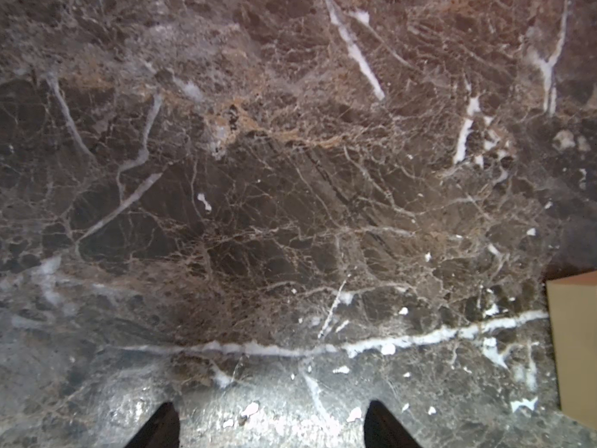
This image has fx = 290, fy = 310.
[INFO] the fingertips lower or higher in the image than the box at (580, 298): lower
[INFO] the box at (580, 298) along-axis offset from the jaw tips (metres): 0.068
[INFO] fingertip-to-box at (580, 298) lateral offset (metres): right 0.170
